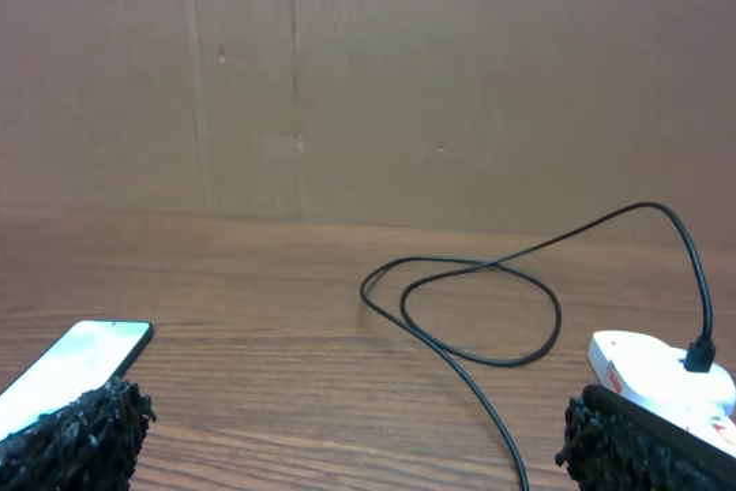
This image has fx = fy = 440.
Along the gripper's pointing direction, would the phone at pixel x=96, y=349 lie beyond a 40 cm advance?
Answer:
No.
Relative to the gripper, how far over to the left or right is the phone at pixel x=96, y=349? Measure in cm. Digits only. Use signs: + is right.
Answer:
-22.9
